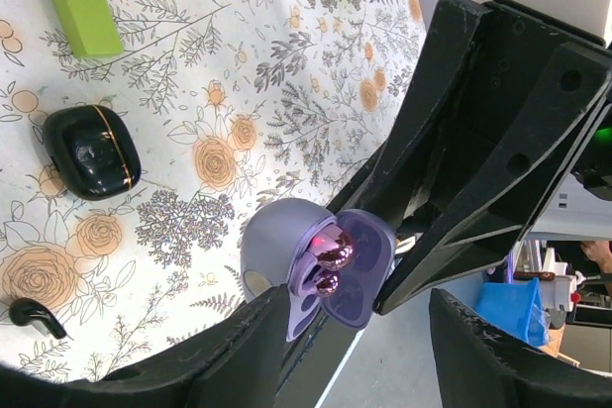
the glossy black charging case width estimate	4.3 cm
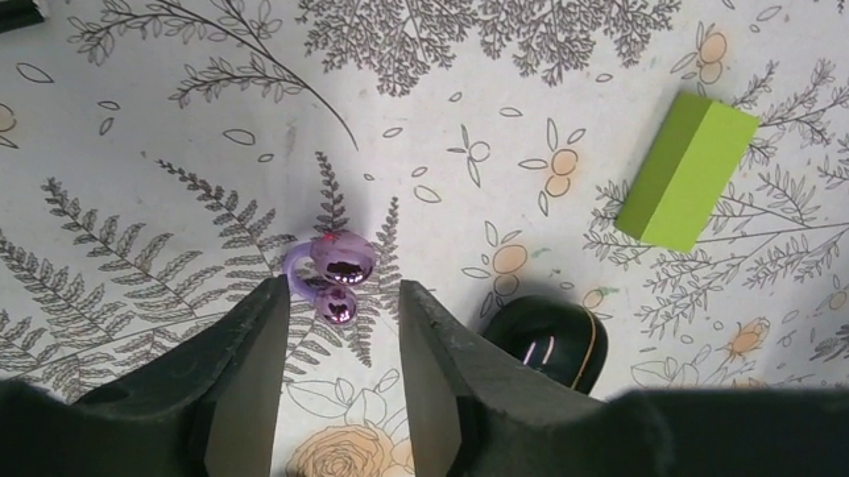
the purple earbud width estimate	2.3 cm
